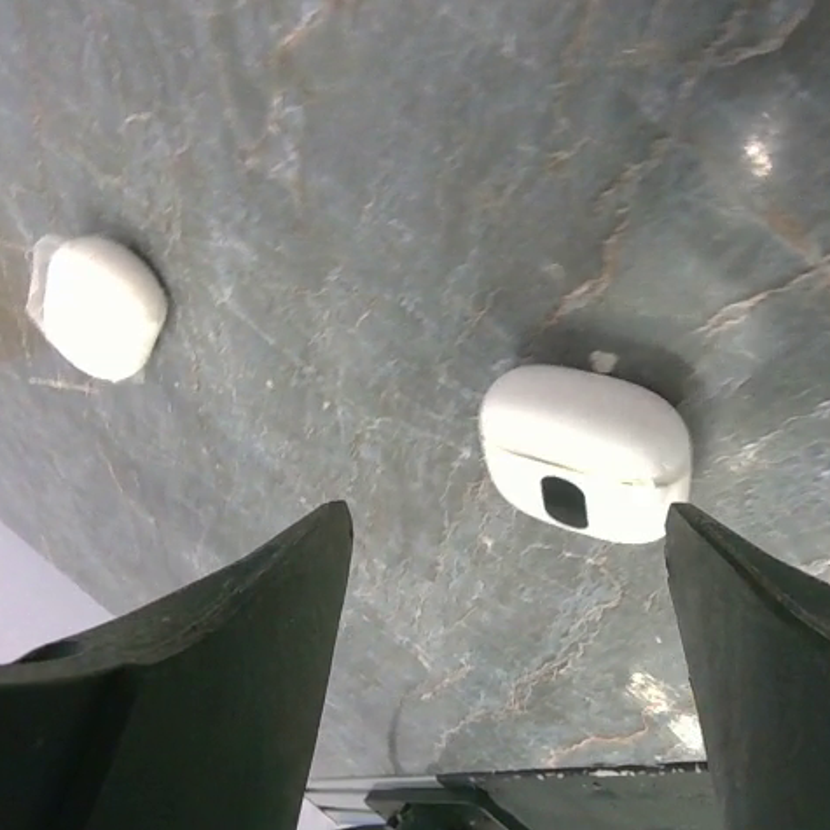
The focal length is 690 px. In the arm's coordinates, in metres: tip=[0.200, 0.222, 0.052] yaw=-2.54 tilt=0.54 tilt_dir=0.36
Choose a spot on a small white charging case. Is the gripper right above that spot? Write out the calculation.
Small white charging case: at (587, 453)
Where the gripper would land: (547, 463)
Gap right in the image ≈ 0.009 m
Gap up in the image ≈ 0.006 m
Image right, in the arm's axes = (cos(yaw), sin(yaw)) = (cos(-2.54), sin(-2.54)) = (-0.824, -0.566)
Image up, in the arm's axes = (-sin(yaw), cos(yaw)) = (0.566, -0.824)
Move = gap right × image right + gap up × image up = 0.009 × (-0.824, -0.566) + 0.006 × (0.566, -0.824) = (-0.004, -0.010) m
Goal = tip + move = (0.200, 0.222) + (-0.004, -0.010) = (0.196, 0.212) m
Distance to move = √((-0.004)² + (-0.010)²) = 0.011 m
Lined up (within 0.02 m)? 0.011 < 0.02, so yes
